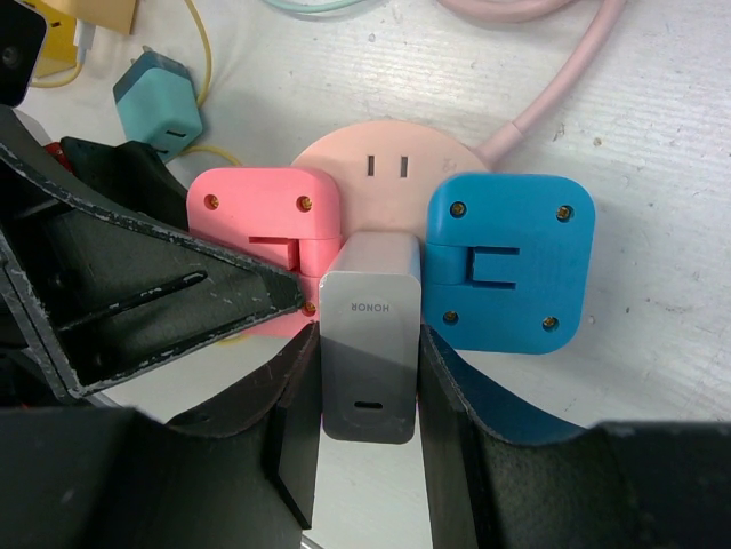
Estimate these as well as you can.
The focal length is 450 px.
Operator: depth from camera for the surface at 653,281
Robot: approx. 17.5 centimetres
Operator: does the surface at 287,82 exceed 60 centimetres in distance from the camera
Robot: no
Operator: Give me the range from the camera to the surface at 643,375.
Robot: approx. 18.2 centimetres
Operator: Which one is more in the foreground, the surface at 527,356 or the surface at 141,232?
Robot: the surface at 141,232
Operator: Checking: how far is the surface at 193,113 from my camera right now?
Robot: approx. 25.1 centimetres
Operator: distance camera the surface at 231,363
Robot: approx. 28.9 centimetres
